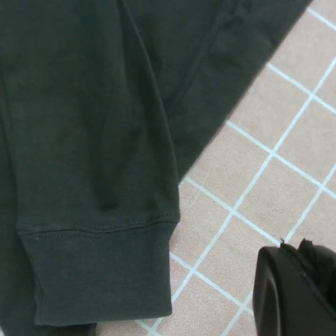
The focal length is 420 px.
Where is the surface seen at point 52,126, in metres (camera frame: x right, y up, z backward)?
(-0.077, 0.028, -0.279)

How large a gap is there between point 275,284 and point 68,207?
195 millimetres

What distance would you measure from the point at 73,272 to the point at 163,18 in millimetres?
181

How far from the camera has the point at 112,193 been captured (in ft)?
0.904

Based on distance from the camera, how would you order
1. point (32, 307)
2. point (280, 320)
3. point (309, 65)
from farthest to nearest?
1. point (309, 65)
2. point (32, 307)
3. point (280, 320)

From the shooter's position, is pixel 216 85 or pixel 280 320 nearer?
pixel 280 320

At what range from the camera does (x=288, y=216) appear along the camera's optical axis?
290 millimetres

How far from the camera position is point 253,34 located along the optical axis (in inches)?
11.52

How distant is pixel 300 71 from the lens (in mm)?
300

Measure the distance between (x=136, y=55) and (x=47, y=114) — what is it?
72 millimetres

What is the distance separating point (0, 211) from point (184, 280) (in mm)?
131

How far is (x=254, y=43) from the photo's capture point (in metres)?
0.293

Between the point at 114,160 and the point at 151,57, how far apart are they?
0.075 m

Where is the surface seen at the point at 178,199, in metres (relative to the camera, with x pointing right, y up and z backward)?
(0.007, -0.021, -0.276)

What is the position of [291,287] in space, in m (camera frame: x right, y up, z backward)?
(0.028, -0.027, -0.097)

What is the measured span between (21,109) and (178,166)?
113 mm

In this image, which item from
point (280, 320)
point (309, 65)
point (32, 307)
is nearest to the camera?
point (280, 320)

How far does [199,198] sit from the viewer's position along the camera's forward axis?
0.286 m

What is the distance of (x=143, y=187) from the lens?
278 mm

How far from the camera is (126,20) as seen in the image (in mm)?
289

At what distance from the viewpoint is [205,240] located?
11.19 inches

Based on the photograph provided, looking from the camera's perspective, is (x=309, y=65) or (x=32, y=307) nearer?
(x=32, y=307)
